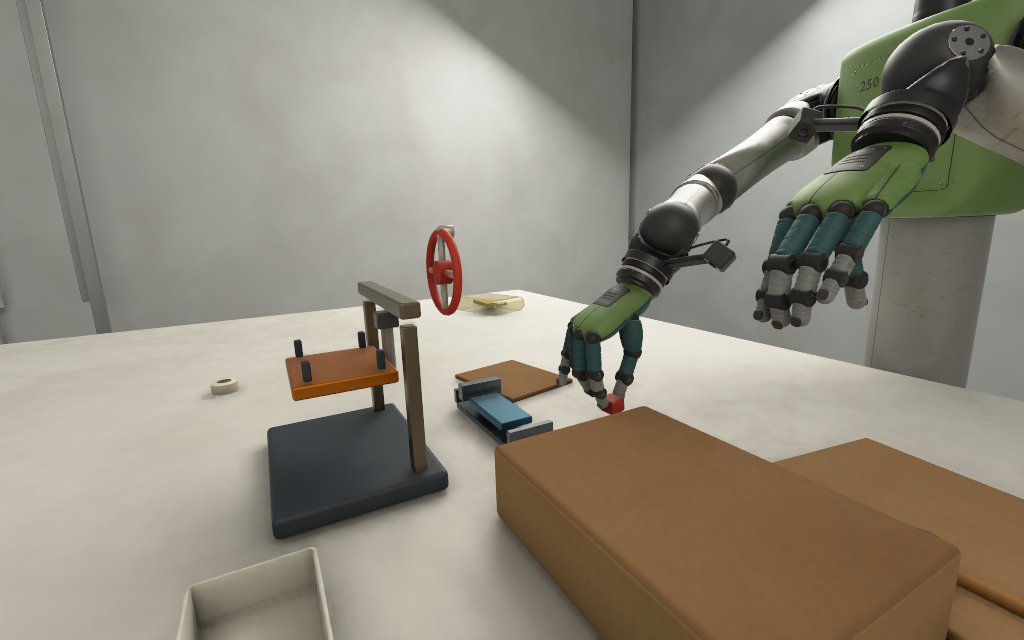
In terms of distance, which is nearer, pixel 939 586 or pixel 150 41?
pixel 939 586

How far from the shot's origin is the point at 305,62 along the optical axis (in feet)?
7.20

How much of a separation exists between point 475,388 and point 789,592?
453 millimetres

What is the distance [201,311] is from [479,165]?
1.60m

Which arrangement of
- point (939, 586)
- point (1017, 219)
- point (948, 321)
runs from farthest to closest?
point (1017, 219) → point (948, 321) → point (939, 586)

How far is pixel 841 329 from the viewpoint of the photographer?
2155mm

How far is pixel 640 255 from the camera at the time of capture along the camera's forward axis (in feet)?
1.87

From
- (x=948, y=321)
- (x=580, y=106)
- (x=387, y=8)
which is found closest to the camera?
(x=948, y=321)

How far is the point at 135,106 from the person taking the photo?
6.350ft

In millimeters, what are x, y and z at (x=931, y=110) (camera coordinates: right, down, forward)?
(331, -165, 369)

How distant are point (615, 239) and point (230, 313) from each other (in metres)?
2.35

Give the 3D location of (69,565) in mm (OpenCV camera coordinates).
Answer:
(-360, 200, 380)

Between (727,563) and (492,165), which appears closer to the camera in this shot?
(727,563)

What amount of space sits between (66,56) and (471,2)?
180.2 centimetres

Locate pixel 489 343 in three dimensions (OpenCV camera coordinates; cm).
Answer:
(-5.0, 5.3, 104.5)

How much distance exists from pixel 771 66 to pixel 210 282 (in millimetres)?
2877

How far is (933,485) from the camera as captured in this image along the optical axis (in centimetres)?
43.8

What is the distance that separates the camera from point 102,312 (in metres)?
1.78

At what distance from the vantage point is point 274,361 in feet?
3.14

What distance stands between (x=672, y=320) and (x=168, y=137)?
9.331 feet

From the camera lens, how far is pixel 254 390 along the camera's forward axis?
2.576 ft

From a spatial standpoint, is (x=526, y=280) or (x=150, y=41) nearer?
(x=150, y=41)

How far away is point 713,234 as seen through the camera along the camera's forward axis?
8.852 ft
